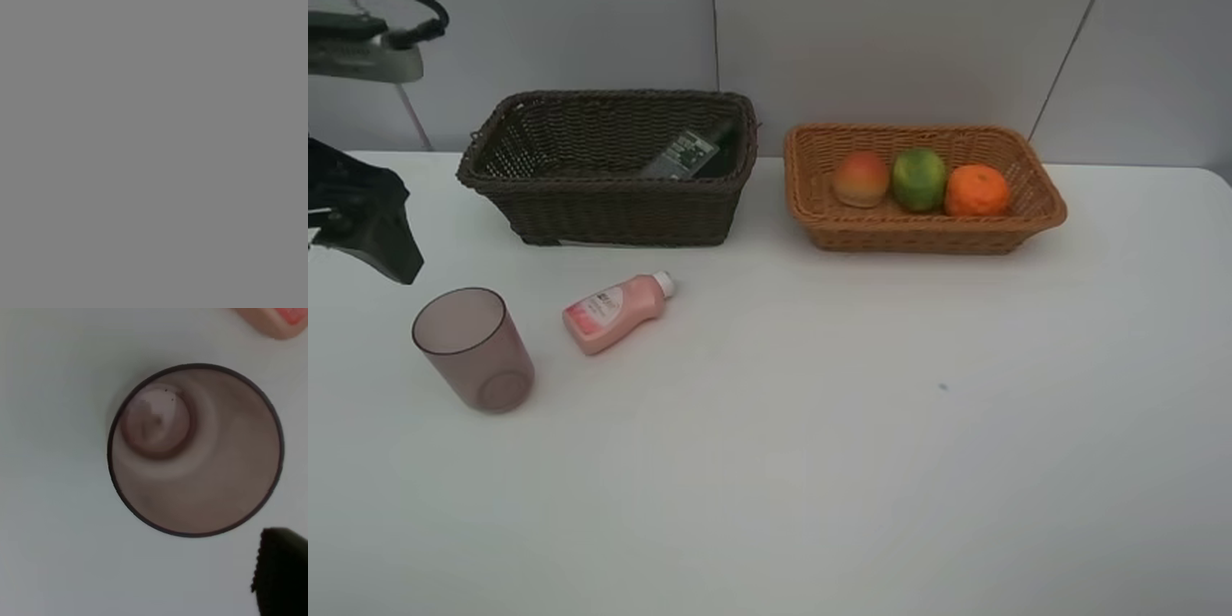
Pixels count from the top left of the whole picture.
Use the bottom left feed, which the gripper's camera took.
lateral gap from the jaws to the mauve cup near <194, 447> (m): right 0.06
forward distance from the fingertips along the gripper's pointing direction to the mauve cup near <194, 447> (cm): 15
